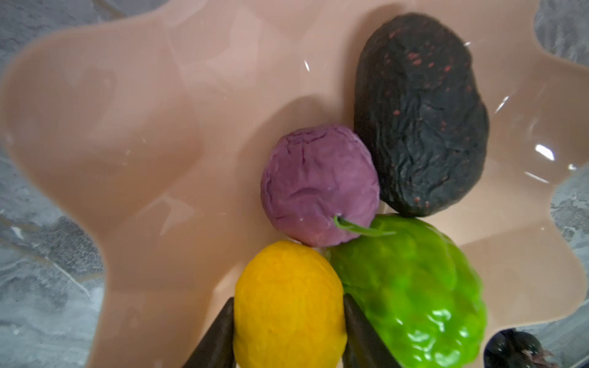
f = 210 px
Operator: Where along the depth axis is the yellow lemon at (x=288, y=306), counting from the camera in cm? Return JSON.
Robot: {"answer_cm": 7.5}
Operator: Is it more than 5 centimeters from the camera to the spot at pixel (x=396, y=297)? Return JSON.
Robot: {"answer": true}
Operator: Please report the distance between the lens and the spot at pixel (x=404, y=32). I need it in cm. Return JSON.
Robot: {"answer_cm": 8.4}
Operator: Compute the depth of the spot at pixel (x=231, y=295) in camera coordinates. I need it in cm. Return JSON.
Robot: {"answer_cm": 13.7}
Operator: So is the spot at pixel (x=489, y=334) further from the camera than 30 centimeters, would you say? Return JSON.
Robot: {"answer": false}
